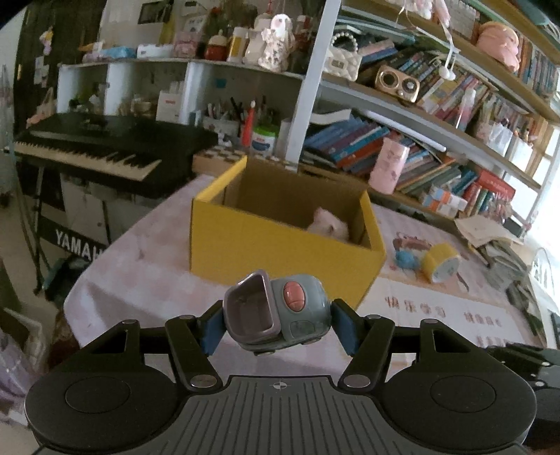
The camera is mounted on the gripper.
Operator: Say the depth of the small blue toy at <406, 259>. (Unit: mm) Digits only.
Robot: 493
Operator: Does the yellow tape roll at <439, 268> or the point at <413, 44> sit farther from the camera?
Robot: point at <413, 44>
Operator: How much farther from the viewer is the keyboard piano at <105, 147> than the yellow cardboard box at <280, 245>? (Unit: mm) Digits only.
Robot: 313
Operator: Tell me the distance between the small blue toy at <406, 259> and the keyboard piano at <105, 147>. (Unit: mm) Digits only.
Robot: 850
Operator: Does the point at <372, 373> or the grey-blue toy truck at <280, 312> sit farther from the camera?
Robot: grey-blue toy truck at <280, 312>
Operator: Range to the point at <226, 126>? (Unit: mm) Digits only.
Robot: 853
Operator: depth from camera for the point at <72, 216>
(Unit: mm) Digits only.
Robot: 1082
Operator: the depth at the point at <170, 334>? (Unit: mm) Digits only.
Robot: 82
